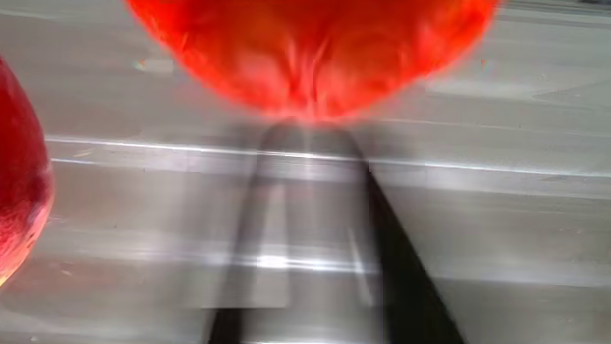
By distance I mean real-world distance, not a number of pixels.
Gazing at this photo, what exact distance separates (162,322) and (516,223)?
0.113m

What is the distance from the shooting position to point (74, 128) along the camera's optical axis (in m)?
0.164

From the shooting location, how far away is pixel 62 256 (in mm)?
169

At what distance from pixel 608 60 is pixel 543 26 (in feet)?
0.073

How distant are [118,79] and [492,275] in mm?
129

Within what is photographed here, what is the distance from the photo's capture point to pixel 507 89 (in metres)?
0.172

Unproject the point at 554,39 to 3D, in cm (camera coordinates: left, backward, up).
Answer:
(-7.3, -17.1, 3.9)

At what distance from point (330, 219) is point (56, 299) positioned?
0.089 metres

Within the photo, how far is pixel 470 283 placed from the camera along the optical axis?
18.0 cm

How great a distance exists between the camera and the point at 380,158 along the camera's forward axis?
0.166 meters

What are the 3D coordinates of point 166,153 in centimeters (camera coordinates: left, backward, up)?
(4.2, -16.7, 0.6)

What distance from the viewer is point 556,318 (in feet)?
0.602

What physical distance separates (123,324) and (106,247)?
0.081 feet

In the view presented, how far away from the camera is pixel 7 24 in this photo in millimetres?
158

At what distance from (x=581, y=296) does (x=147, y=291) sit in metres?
0.135

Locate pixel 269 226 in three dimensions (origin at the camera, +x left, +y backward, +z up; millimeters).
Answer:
(11, -160, -15)

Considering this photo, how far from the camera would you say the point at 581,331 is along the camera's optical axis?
0.605ft

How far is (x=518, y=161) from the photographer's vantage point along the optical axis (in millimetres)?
176
